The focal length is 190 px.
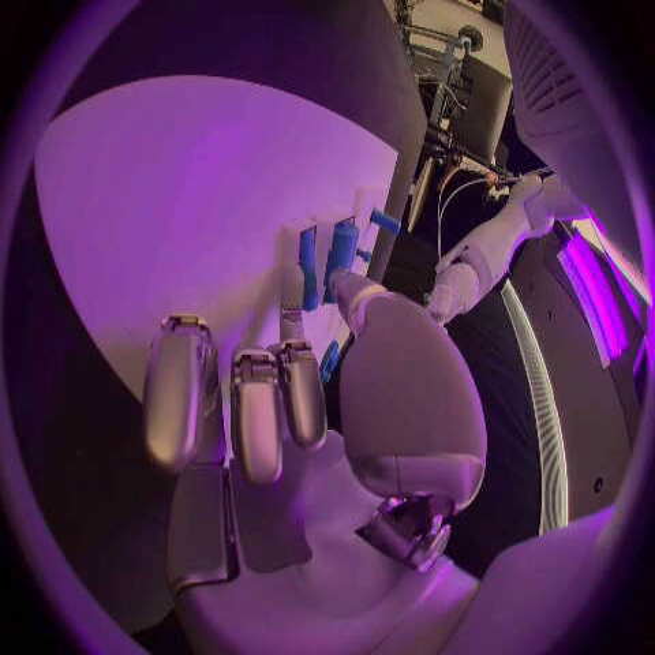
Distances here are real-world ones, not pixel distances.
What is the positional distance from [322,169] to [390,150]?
0.188 m

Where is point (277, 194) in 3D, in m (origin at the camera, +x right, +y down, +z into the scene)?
(-0.026, -0.062, 0.095)

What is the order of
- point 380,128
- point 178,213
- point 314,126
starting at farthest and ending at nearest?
point 380,128, point 314,126, point 178,213

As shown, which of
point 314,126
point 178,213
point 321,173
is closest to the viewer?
point 178,213

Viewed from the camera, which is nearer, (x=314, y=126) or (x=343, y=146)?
(x=314, y=126)

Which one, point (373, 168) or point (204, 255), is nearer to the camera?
point (204, 255)

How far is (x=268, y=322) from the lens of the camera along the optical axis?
14.1 cm

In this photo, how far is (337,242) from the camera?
137mm

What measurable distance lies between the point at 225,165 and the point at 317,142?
69mm

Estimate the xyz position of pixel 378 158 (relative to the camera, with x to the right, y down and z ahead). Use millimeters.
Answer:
(71, -172, 192)

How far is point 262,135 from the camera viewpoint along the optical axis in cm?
6.9

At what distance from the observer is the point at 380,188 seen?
0.237 metres

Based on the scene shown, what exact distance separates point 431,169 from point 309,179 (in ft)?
5.504

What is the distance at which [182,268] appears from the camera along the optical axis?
0.214ft

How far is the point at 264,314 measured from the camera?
13.2cm

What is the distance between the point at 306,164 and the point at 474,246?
396 mm

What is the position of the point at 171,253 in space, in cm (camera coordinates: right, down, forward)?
(-6.2, -2.4, 5.8)

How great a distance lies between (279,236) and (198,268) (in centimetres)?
5.5

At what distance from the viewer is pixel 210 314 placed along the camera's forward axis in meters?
0.089

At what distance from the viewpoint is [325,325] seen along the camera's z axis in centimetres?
27.3

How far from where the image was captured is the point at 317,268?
0.145m

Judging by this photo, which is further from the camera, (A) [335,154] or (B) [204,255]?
(A) [335,154]
